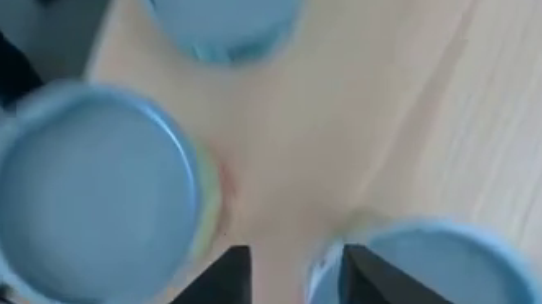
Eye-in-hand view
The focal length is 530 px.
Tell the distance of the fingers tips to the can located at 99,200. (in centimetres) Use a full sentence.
The can located at 99,200 sits 6.9 centimetres from the gripper's fingertips.
